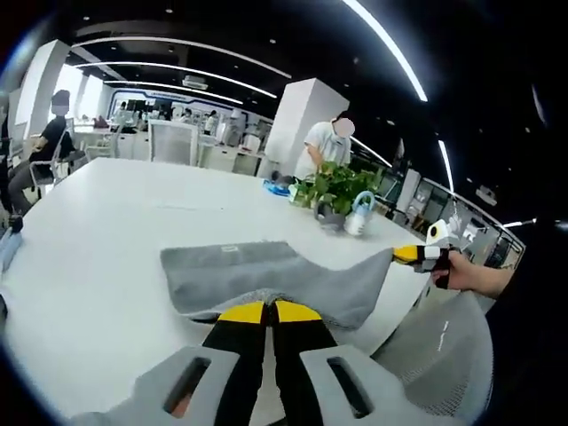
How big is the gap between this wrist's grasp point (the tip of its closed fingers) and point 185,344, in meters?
0.175

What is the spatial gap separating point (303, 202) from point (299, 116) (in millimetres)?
2938

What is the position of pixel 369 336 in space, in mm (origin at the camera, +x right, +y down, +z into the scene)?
(185, 240, 282)

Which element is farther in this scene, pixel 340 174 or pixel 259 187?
pixel 259 187

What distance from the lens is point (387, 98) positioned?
2.556 m

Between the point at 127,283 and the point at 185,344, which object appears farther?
the point at 127,283

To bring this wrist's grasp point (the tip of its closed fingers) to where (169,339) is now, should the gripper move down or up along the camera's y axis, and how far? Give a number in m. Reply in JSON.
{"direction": "down", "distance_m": 0.114}

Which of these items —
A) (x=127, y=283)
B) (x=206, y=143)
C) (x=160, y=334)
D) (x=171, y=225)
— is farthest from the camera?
(x=206, y=143)

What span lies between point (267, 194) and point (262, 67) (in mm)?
3984

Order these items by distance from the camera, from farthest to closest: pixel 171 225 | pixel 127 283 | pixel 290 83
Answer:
pixel 290 83, pixel 171 225, pixel 127 283

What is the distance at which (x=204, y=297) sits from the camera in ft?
0.864

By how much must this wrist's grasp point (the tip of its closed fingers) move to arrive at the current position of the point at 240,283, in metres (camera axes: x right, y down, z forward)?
(-0.063, 0.071, 0.193)

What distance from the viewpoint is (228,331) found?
0.072 meters

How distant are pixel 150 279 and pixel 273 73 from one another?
4.650 meters

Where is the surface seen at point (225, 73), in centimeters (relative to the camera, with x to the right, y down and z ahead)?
(-137.3, -387.1, 389.3)

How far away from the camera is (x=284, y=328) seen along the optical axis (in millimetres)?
75

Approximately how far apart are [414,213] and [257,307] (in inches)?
302.17

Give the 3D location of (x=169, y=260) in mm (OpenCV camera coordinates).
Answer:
(-204, 86, 312)

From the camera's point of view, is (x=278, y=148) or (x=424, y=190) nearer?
(x=278, y=148)

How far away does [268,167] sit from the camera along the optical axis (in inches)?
149.26

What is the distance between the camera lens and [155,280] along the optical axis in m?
0.261

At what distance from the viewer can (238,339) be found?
0.067 metres

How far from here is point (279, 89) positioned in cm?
425.7

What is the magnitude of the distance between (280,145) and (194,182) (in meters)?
3.179

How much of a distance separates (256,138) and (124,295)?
11.892 feet

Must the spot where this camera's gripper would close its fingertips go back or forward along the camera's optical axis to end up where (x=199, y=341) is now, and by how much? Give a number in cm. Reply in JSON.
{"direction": "forward", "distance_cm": 7.0}

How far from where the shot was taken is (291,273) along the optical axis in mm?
389
